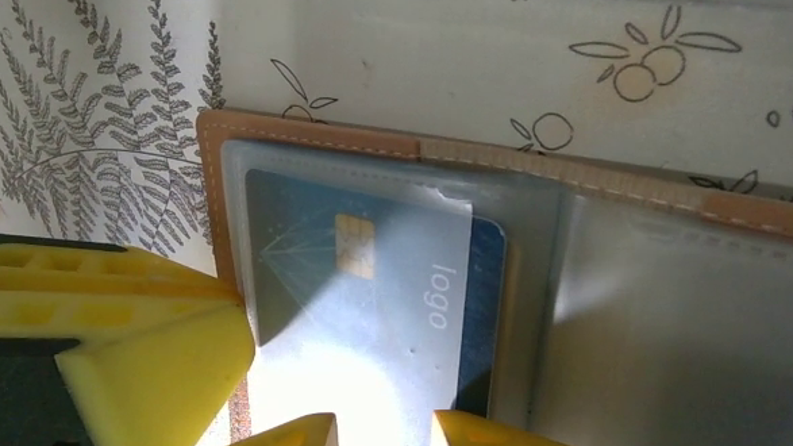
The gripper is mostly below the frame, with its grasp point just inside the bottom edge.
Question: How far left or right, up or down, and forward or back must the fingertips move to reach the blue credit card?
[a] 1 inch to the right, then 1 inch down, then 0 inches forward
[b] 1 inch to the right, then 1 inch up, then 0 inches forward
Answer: [b]

